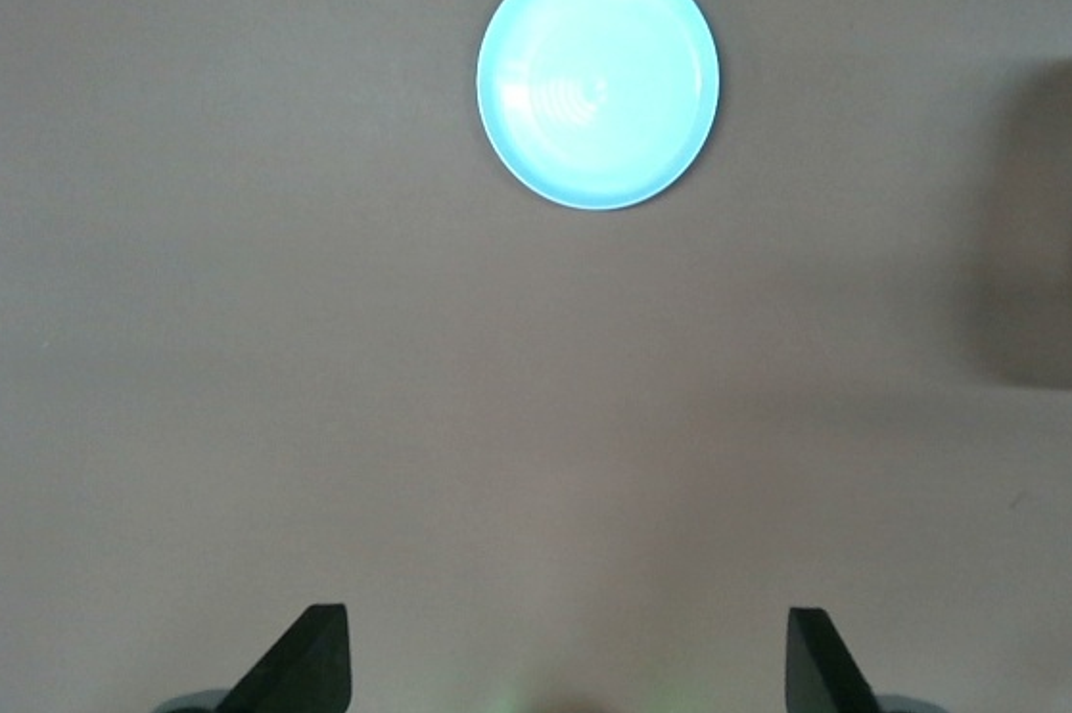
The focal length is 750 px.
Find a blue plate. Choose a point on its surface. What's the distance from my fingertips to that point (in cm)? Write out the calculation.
Where the fingertips would meet: at (567, 649), depth ≈ 16.4 cm
Blue plate: at (597, 71), depth ≈ 57.4 cm
Ahead = object depth − fingertip depth = 57.4 − 16.4 = 41.0 cm
Right of the fingertips ≈ -0.3 cm
Down from the fingertips ≈ -29.2 cm
Straight-line distance = √(ahead² + right² + down²) = √(41.0² + (-0.3)² + (-29.2)²) = 50.3 cm
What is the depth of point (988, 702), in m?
0.702
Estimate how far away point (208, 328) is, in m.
0.656
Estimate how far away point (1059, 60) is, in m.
0.554
